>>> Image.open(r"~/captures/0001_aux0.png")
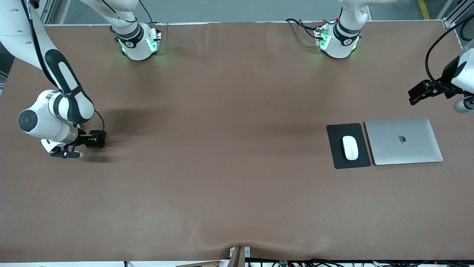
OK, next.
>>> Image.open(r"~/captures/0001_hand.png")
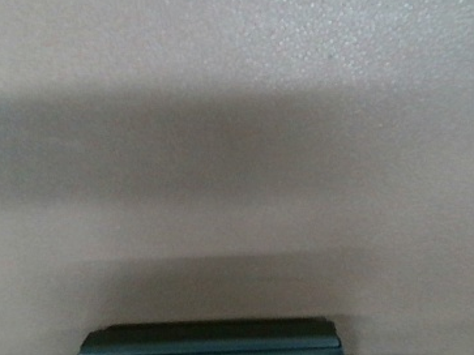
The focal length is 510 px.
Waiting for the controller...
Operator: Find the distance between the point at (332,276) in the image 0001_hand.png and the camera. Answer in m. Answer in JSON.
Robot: {"result_m": 0.141}
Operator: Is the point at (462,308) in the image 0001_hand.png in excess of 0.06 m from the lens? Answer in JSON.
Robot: {"result": true}
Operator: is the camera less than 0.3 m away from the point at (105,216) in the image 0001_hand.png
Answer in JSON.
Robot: {"result": true}
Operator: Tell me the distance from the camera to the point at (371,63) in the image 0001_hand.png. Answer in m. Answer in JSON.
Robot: {"result_m": 0.129}
